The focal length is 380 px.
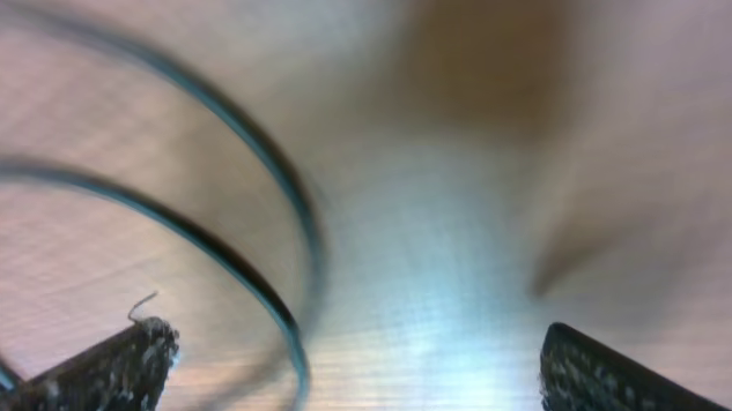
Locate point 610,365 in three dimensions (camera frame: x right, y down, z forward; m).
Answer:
(0.047, 0.031, 0.072)

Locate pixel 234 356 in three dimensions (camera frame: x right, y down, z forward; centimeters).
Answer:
(-5.1, 5.8, 14.3)

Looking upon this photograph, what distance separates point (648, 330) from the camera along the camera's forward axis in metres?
0.11

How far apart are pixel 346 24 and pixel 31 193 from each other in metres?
0.11

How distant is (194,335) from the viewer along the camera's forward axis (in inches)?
5.50

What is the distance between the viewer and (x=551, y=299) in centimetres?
10.8

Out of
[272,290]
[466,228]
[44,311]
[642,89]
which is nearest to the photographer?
[642,89]

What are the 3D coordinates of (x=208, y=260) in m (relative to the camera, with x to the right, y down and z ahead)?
(-0.050, 0.017, 0.119)

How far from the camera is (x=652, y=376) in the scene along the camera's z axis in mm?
67

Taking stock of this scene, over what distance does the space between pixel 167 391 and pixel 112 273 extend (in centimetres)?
6.9

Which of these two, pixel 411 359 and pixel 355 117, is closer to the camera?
pixel 355 117

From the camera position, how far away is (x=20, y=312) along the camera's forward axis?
0.15 meters

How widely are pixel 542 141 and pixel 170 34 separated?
0.09 metres

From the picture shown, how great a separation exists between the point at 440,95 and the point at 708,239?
7.5 cm

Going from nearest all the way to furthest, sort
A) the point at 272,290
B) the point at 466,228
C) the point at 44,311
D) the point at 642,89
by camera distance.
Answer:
the point at 642,89 < the point at 466,228 < the point at 272,290 < the point at 44,311

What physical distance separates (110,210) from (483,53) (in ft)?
0.37

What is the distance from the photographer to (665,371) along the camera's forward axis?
0.12 m

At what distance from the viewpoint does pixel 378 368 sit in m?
0.14

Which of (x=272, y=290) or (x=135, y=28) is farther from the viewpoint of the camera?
(x=272, y=290)

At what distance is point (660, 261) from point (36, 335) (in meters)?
0.23

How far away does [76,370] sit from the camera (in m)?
0.07

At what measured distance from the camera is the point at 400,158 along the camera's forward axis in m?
0.09

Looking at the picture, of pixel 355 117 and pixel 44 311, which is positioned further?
pixel 44 311
